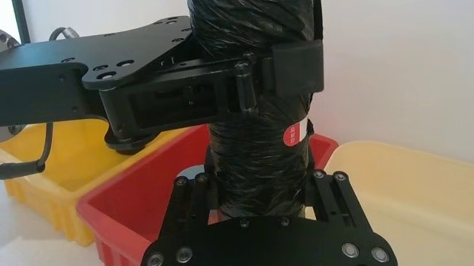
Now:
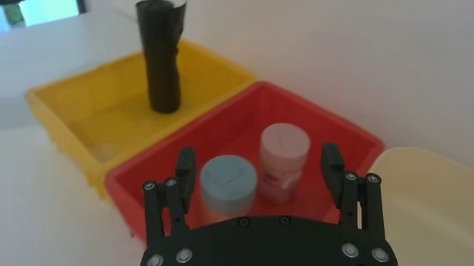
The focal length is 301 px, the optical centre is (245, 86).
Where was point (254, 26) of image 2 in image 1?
hidden
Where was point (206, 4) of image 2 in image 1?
hidden
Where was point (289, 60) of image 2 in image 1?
hidden
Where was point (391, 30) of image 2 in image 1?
[325, 47]
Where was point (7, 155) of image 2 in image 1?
out of view
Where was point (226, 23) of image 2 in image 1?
hidden
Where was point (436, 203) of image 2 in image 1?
[392, 187]
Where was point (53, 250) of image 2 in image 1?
out of view
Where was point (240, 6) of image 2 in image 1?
hidden
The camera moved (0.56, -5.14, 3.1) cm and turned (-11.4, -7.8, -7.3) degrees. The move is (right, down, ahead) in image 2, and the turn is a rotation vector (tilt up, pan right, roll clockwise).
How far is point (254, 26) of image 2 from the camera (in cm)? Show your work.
Match in image 1: hidden, so can't triangulate
Depth ≈ 50.4 cm
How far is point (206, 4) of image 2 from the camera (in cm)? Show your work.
Match in image 1: hidden, so can't triangulate
Depth ≈ 55.2 cm
